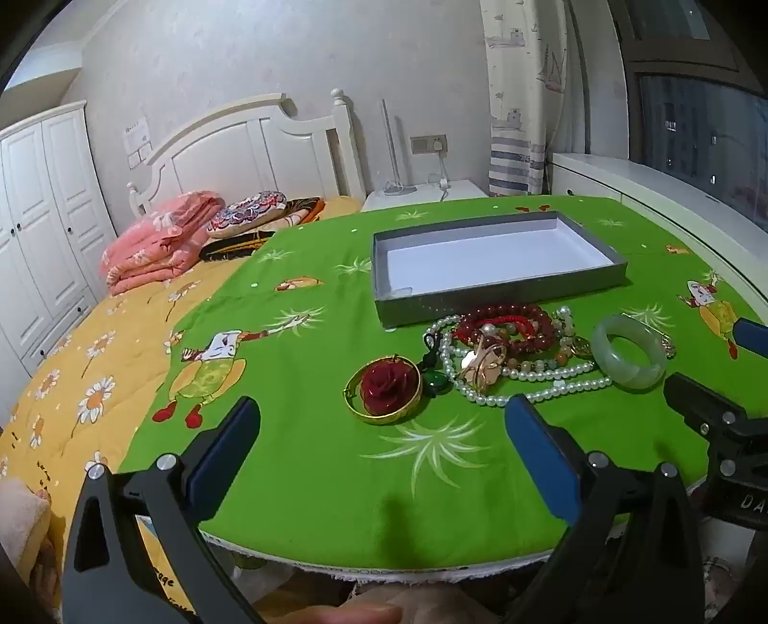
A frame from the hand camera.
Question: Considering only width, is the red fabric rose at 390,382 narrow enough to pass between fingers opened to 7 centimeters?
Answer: Yep

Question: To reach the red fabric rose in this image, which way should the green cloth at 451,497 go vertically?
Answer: Up

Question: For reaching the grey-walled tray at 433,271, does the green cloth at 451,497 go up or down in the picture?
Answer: Up

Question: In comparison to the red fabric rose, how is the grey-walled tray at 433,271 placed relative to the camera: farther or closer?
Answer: Farther

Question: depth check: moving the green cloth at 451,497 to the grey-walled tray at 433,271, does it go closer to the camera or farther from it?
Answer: Farther

